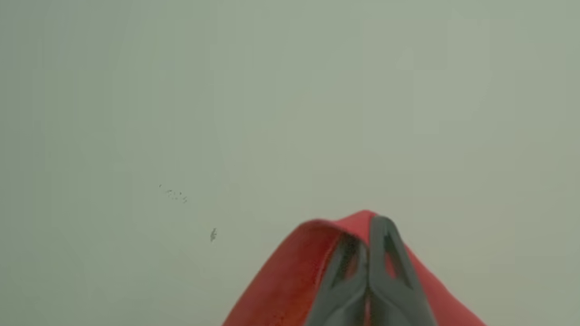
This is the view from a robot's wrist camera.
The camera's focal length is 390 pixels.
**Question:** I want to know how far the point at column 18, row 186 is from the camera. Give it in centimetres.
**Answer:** 27.4cm

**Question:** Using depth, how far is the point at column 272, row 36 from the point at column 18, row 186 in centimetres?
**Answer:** 23.3cm

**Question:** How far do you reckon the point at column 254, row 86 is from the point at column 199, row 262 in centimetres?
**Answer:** 16.9cm

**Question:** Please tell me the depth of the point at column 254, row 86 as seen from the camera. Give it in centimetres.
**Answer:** 37.9cm

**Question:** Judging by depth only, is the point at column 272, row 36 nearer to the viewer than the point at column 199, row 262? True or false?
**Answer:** false

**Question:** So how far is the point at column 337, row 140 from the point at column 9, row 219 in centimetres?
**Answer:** 26.7cm

